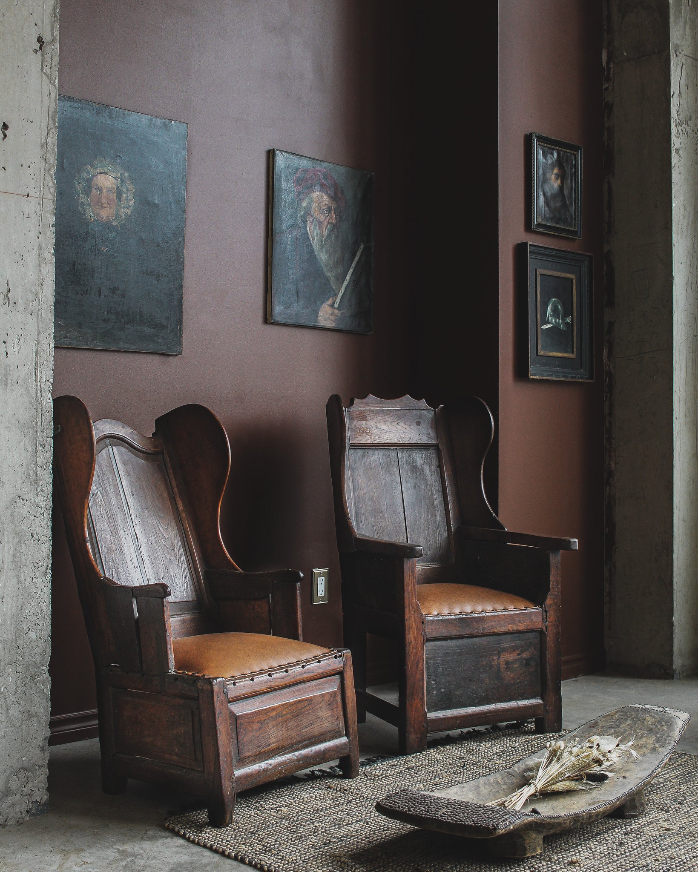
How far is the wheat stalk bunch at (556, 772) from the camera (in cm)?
213.7
